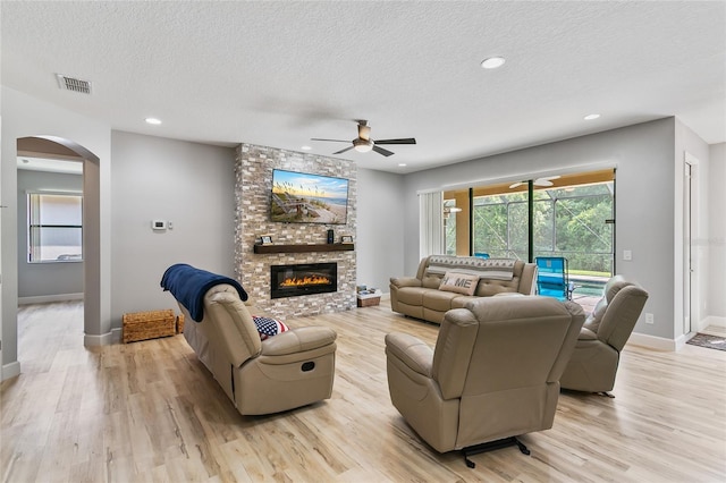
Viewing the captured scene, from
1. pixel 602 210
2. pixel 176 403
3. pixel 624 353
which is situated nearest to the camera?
pixel 176 403

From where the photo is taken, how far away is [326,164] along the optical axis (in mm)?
6203

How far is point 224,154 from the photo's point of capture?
218 inches

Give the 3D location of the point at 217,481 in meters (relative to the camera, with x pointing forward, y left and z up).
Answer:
(1.89, 0.81, -1.33)

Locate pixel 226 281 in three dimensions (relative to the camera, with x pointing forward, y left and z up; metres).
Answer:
(2.54, 1.02, -0.30)

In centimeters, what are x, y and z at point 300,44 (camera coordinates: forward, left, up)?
(253, 47, 147)

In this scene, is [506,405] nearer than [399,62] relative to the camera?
Yes

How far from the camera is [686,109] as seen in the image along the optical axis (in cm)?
383

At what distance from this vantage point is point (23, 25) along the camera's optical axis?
2.29 m

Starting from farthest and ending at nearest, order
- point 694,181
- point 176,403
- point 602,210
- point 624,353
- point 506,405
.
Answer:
point 602,210 > point 694,181 > point 624,353 > point 176,403 > point 506,405

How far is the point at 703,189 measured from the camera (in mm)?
5121

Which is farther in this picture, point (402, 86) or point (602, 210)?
point (602, 210)

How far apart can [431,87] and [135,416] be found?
12.3 feet

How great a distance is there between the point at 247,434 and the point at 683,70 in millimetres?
4563

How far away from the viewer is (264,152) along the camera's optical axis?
5.50 metres

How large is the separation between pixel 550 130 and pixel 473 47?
8.99ft

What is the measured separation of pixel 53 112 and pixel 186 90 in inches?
65.6

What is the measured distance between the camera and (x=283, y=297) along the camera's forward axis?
5.74m

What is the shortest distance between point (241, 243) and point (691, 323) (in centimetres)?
666

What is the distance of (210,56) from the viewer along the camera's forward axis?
8.82 feet

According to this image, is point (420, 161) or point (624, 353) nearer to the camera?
point (624, 353)

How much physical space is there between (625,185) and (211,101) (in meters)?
5.18

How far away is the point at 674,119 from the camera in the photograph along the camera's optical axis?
4.07m
